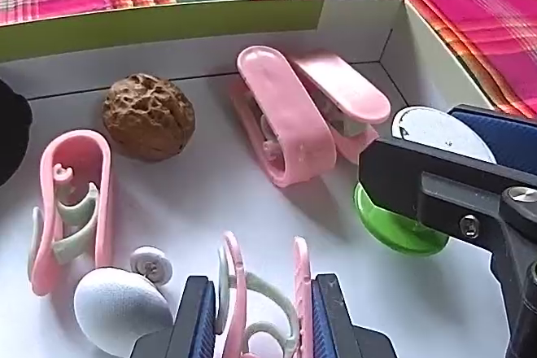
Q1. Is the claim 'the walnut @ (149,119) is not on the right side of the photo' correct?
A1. yes

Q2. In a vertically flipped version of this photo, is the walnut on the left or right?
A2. left

